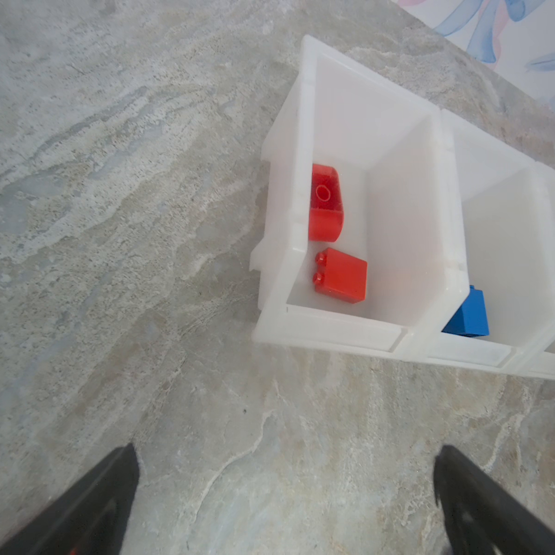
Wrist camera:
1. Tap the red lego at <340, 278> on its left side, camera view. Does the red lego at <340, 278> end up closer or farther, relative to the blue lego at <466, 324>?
closer
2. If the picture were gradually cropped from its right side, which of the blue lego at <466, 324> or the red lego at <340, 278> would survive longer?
the red lego
